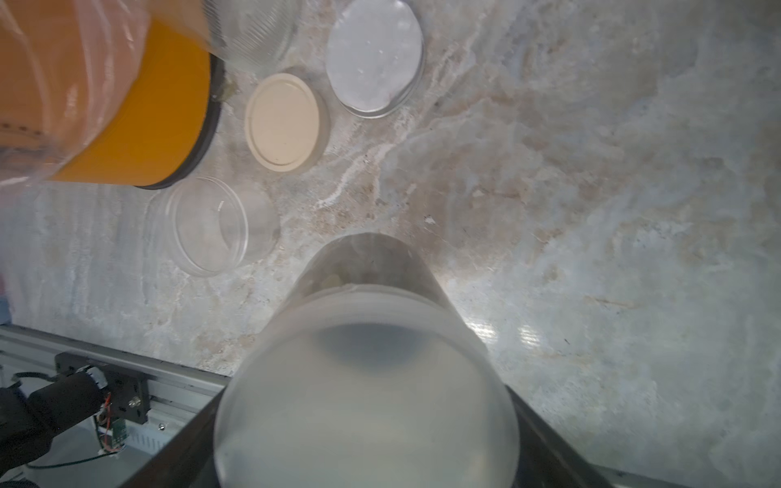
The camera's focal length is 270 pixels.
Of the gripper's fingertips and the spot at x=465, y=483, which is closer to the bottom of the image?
The spot at x=465, y=483 is nearer the bottom of the image than the gripper's fingertips.
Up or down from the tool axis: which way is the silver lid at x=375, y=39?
It's up.
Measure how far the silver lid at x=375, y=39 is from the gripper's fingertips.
The silver lid at x=375, y=39 is 245 millimetres away.
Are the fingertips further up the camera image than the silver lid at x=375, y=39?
No.
